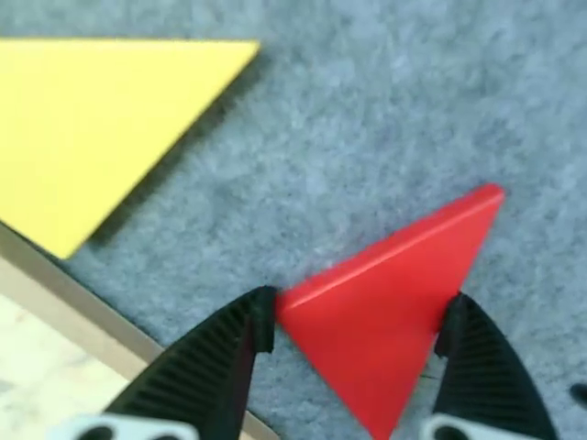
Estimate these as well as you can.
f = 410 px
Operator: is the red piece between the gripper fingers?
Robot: Yes, the red piece sits between the two black fingers.
Operator: In this picture, how far from the camera is the spot at pixel column 540, row 214? Roughly is fine.
Robot: about 115 mm
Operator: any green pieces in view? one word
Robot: No
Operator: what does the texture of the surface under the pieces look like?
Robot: It's a mottled blue-grey, felt-like surface.
